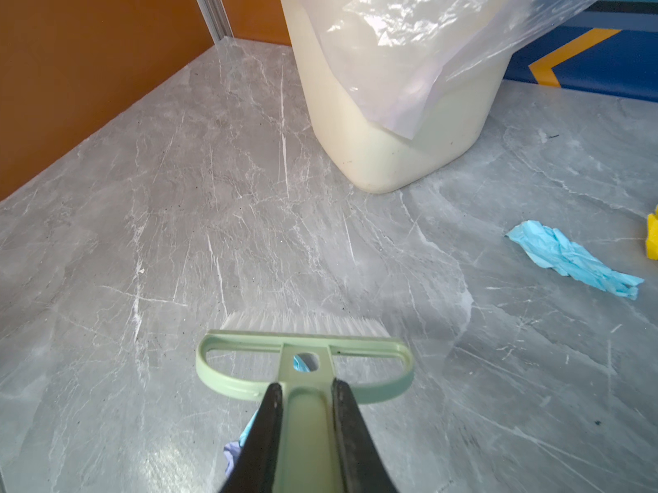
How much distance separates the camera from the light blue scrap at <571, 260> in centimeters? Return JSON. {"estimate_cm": 25.9}
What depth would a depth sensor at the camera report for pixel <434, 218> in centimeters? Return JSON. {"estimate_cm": 31.5}
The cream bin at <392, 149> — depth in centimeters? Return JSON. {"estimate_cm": 27.8}
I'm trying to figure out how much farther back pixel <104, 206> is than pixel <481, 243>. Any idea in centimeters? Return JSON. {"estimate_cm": 12.0}
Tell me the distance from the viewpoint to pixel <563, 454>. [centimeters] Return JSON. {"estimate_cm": 20.6}
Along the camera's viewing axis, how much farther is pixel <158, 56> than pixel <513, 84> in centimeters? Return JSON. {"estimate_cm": 20.3}
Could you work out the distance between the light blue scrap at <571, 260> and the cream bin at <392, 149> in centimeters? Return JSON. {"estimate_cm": 18.0}
